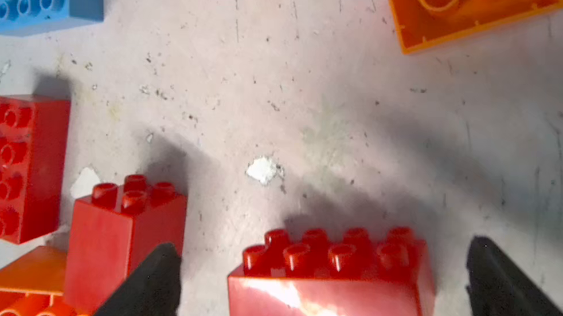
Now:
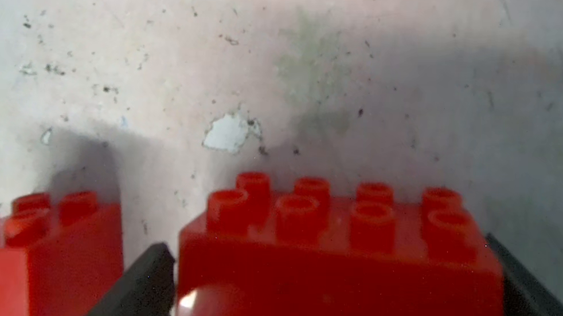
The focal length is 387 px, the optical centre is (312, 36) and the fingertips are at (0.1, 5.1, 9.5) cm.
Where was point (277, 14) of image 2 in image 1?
[308, 97]
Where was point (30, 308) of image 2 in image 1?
[130, 252]
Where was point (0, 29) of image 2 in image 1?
[132, 58]
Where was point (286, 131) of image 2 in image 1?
[300, 180]
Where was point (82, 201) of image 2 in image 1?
[165, 190]
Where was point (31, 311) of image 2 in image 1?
[130, 254]
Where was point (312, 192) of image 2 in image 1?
[311, 239]
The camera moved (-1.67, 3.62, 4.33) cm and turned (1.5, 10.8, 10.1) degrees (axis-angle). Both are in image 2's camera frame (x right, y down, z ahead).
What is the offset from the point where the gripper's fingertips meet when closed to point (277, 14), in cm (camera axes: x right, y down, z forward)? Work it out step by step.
In image 1: (308, 97)
Lens distortion: small
Without the rotation = (308, 97) rotated by (-1.5, -10.8, -10.1) degrees = (246, 115)
Shift in y = 115 - 14 = 101 px
Pixels from centre = 115 - 36 = 79 px
Depth = (focal length * move down - pixels from centre * move ahead) / shift = (387 * 3.62 - 79 * 4.33) / 101 = (1400.94 - 342.07) / 101 = 1058.87 / 101 = 10.5 cm
Right of the camera = (x - centre x) * depth / focal length = (277 - 312) * 10.5 / 387 = -0.9 cm
Down from the camera = (y - centre y) * depth / focal length = (14 - 36) * 10.5 / 387 = -0.6 cm
From the fingertips = (right, down, depth) - fingertips = (-0.9, -0.6, 10.5) - (0.1, 5.1, 9.5) = (-1.0, -5.7, 1.0) cm
Between the fingers? no
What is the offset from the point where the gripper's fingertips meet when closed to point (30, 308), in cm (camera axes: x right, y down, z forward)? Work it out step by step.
In image 1: (130, 252)
Lens distortion: small
Without the rotation = (130, 252) rotated by (-1.5, -10.8, -10.1) degrees = (77, 329)
Shift in x = 77 - 30 = 47 px
Pixels from centre = 77 - 312 = -235 px
Depth = (focal length * move right - pixels from centre * move ahead) / shift = (387 * (-1.67) - (-235) * 4.33) / 47 = (-646.29 - (-1017.55)) / 47 = 371.26 / 47 = 7.9 cm
Right of the camera: about -5.9 cm
Down from the camera: about 5.2 cm
From the fingertips = (right, down, depth) - fingertips = (-5.9, 5.2, 7.9) - (0.1, 5.1, 9.5) = (-6.0, 0.1, -1.6) cm
Between the fingers? no
